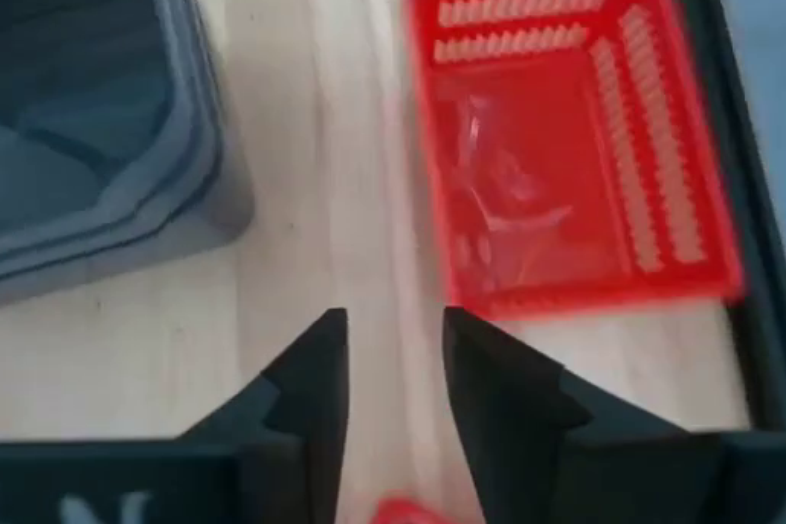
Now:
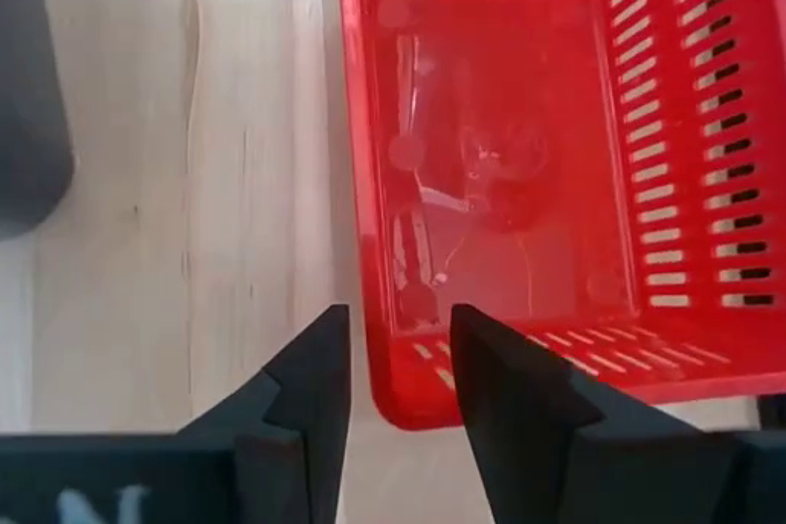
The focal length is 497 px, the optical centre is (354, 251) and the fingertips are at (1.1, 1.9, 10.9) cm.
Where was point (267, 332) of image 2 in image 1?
[379, 301]
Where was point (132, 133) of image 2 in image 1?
[288, 178]
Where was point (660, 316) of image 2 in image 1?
[642, 277]
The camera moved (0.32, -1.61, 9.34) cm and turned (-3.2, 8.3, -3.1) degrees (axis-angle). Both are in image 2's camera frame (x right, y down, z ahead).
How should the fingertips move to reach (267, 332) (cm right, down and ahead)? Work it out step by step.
In image 1: (379, 301)
Lens distortion: small
Corrected for the turn = (379, 301) rotated by (3.2, -8.3, 3.1) degrees = (305, 273)
Shift in y = 273 - 332 = -59 px
Pixels from centre = 273 - 251 = 22 px
Depth = (focal length · move down - pixels from centre · move ahead) / shift = (497 · (-1.61) - 22 · 9.34) / (-59) = (-800.17 - 205.48) / (-59) = -1005.65 / (-59) = 17.0 cm
Right of the camera = (x - centre x) · depth / focal length = (267 - 354) · 17.0 / 497 = -3.0 cm
Down from the camera = (y - centre y) · depth / focal length = (332 - 251) · 17.0 / 497 = 2.8 cm
From the fingertips = (right, down, depth) - fingertips = (-3.0, 2.8, 17.0) - (1.1, 1.9, 10.9) = (-4.1, 0.9, 6.1) cm
Between the fingers? no
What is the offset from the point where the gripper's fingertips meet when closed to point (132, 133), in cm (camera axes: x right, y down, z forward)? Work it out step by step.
In image 1: (288, 178)
Lens distortion: small
Corrected for the turn = (288, 178) rotated by (3.2, -8.3, 3.1) degrees = (217, 141)
Shift in x = 217 - 132 = 85 px
Pixels from centre = 217 - 354 = -137 px
Depth = (focal length · move right - pixels from centre · move ahead) / shift = (497 · 0.32 - (-137) · 9.34) / 85 = (159.04 - (-1279.58)) / 85 = 1438.62 / 85 = 16.9 cm
Right of the camera = (x - centre x) · depth / focal length = (132 - 354) · 16.9 / 497 = -7.5 cm
Down from the camera = (y - centre y) · depth / focal length = (133 - 251) · 16.9 / 497 = -4.0 cm
From the fingertips = (right, down, depth) - fingertips = (-7.5, -4.0, 16.9) - (1.1, 1.9, 10.9) = (-8.6, -5.9, 6.0) cm
Between the fingers? no
